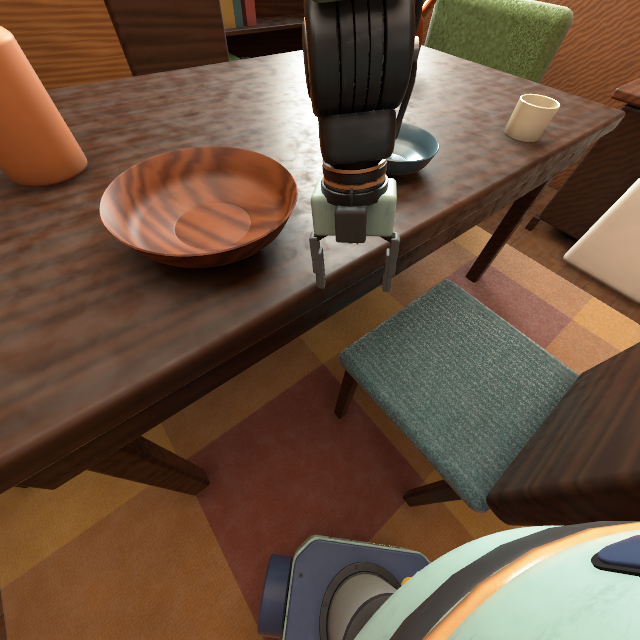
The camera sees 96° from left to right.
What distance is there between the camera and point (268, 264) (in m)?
0.438

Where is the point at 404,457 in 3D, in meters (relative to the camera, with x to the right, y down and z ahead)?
(0.287, 0.467, 0.979)

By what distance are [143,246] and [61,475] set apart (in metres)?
0.318

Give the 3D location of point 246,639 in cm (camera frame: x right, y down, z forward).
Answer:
(-18.4, 79.9, 72.0)

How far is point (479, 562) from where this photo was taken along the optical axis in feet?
0.370

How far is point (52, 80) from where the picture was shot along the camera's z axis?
6.096 feet

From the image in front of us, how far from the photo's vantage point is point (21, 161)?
19.02 inches

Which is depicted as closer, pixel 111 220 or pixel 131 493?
pixel 111 220

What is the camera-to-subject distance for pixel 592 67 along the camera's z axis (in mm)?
1653

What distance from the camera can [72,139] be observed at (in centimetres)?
53.0

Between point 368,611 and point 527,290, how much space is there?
1.532 meters

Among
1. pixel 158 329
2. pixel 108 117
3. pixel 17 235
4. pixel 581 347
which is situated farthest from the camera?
pixel 581 347

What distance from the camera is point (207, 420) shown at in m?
1.019

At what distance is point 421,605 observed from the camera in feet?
0.351

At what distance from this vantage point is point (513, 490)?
1.553 feet

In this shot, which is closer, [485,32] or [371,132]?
[371,132]

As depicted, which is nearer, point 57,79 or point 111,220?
point 111,220

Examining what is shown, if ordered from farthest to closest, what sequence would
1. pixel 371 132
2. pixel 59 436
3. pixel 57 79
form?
pixel 57 79, pixel 59 436, pixel 371 132

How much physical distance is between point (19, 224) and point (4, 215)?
0.042m

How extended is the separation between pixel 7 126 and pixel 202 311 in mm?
441

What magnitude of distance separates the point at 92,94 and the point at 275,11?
92.16 inches

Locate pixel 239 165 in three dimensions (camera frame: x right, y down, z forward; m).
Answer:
(-0.145, -0.278, 0.518)

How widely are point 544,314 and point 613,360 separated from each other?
35.35 inches
